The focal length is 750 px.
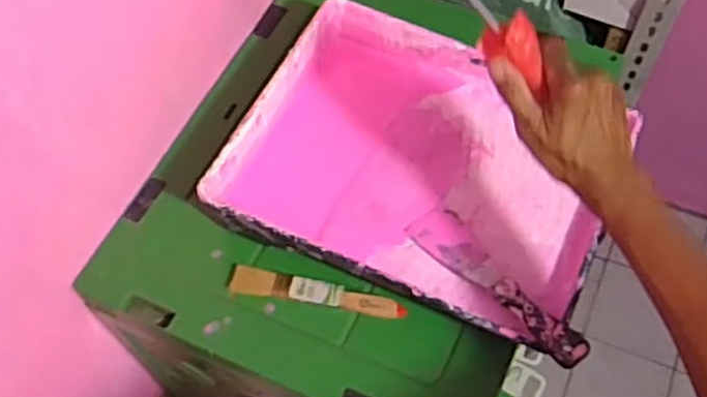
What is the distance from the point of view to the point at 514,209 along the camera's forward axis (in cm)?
73.2

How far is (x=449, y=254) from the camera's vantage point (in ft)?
2.272

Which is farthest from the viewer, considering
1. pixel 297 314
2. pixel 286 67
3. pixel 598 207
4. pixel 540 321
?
pixel 286 67

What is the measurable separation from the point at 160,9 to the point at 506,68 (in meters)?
0.363

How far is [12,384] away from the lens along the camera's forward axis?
70.9 cm

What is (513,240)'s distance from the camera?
2.303ft

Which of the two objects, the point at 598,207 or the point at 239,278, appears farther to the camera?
the point at 239,278

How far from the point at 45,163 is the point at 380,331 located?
327 mm

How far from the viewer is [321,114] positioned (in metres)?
0.776

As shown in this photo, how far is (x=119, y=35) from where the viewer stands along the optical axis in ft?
2.217

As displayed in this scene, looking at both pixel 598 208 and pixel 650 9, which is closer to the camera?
pixel 598 208

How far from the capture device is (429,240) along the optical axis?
2.324 feet

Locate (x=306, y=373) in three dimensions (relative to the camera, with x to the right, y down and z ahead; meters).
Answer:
(-0.043, 0.162, 0.692)

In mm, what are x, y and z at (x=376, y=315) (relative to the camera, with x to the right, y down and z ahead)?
(21, 110, 697)

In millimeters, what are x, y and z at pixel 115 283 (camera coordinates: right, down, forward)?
(-234, 84, 741)

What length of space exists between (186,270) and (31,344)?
15.8cm

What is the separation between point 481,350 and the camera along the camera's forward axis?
72.5 cm

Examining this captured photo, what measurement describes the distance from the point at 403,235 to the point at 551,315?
162mm

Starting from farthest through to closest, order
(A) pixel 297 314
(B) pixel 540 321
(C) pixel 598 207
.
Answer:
(A) pixel 297 314 → (B) pixel 540 321 → (C) pixel 598 207

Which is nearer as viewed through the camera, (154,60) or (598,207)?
(598,207)

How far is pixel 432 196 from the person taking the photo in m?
0.736

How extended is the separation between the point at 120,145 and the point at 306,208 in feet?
0.621

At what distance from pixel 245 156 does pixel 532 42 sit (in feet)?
1.084
